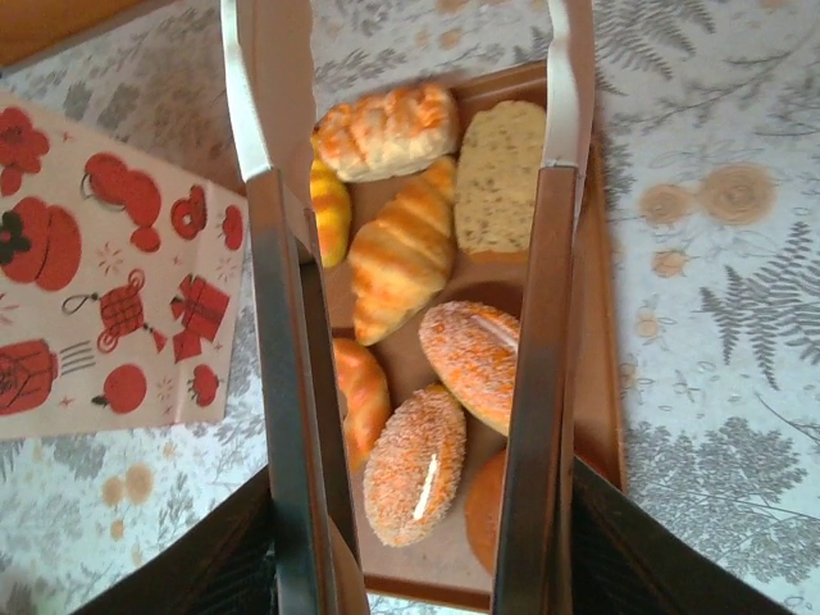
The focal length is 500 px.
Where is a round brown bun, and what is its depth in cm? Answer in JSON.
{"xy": [417, 458], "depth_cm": 31.8}
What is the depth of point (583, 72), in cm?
9.7
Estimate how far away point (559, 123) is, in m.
0.091
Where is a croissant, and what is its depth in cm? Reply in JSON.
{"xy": [402, 253], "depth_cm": 34.4}
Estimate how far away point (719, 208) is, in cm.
31.1
